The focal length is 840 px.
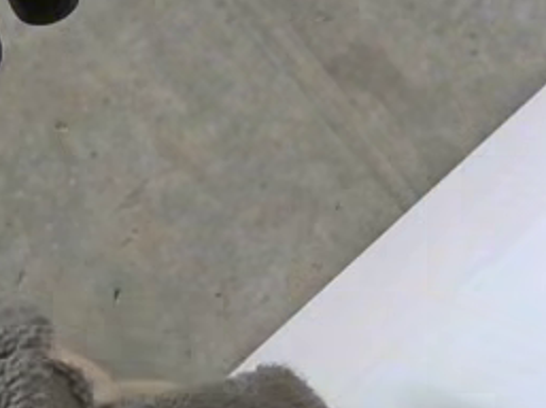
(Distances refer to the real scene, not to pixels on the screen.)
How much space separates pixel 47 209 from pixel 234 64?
16.5 cm

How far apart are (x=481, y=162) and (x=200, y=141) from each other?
203mm

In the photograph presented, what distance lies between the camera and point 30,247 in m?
0.577

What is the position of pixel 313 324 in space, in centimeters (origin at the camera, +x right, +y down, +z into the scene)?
(2.8, 8.3, 57.1)

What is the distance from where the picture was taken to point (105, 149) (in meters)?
0.584

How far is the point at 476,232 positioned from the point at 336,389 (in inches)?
5.10

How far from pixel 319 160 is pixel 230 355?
0.158 metres

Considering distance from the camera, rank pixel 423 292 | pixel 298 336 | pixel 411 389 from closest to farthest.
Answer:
pixel 411 389
pixel 423 292
pixel 298 336

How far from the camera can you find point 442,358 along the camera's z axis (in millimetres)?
396

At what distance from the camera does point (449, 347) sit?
1.317 ft

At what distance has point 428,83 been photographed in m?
0.633

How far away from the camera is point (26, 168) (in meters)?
0.574

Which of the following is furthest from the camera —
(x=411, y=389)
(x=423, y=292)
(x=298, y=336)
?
(x=298, y=336)

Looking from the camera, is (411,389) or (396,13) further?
(396,13)

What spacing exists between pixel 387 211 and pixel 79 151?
229mm

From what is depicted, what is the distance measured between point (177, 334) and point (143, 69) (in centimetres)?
18.9

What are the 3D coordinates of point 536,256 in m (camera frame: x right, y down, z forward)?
(0.132, 0.026, 0.415)

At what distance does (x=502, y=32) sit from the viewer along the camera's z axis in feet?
2.111

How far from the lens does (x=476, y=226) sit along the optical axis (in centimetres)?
50.8

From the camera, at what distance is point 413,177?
634mm

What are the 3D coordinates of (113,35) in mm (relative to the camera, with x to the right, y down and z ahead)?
(-108, -115, 581)

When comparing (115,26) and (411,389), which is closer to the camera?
(411,389)
